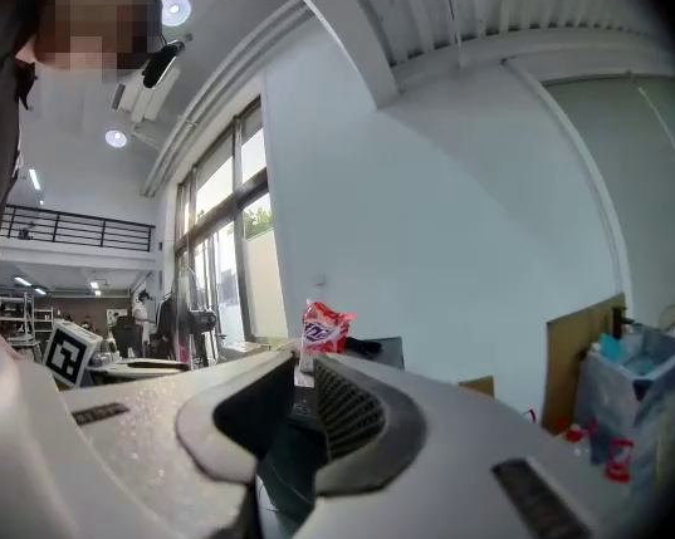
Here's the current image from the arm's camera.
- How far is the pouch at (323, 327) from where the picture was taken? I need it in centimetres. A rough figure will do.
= 69
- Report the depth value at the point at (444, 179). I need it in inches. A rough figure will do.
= 40
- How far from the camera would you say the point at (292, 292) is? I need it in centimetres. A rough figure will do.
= 149
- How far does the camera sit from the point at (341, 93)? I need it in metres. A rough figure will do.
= 1.30
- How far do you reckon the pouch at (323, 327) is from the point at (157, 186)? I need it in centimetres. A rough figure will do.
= 591
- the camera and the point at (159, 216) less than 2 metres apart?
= No.
